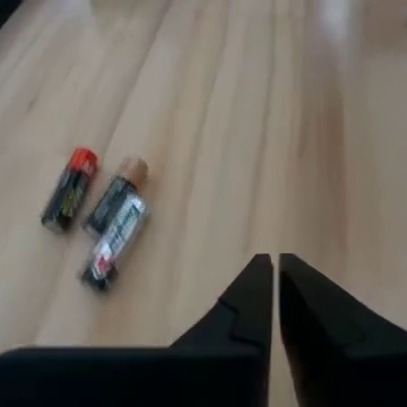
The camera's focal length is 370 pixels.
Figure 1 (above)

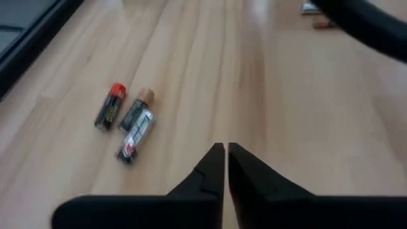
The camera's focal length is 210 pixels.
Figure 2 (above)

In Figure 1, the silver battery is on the left.
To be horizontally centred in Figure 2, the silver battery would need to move right.
